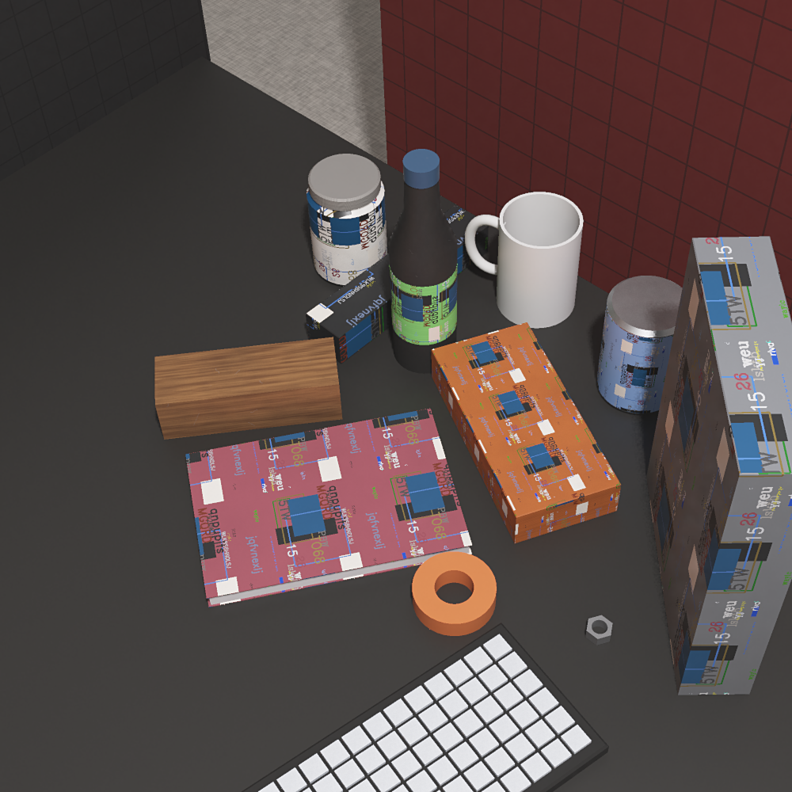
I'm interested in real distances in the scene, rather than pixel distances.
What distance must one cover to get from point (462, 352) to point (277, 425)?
0.592 ft

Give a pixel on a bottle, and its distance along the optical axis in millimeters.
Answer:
[422, 268], 1142 millimeters

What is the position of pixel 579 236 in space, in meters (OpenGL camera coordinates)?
(0.167, 0.145, -1.216)

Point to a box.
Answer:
(725, 466)

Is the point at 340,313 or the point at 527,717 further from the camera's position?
the point at 340,313

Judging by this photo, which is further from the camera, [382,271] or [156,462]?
[382,271]

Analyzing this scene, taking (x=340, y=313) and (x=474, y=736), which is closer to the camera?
(x=474, y=736)

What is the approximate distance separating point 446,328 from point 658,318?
0.193 metres

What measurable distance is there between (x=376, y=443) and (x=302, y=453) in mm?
66

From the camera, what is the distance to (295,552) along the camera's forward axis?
1.107 metres

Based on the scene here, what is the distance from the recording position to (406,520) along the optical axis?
112.4 cm

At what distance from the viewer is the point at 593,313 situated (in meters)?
1.291

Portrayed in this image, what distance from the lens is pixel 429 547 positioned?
1106 millimetres

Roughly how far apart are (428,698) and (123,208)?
660 mm

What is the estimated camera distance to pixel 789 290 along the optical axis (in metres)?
1.596

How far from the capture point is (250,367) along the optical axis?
1194mm

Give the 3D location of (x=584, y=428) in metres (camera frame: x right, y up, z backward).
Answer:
(0.163, -0.028, -1.150)

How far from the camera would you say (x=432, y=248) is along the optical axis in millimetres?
1134

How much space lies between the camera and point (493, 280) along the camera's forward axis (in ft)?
4.342
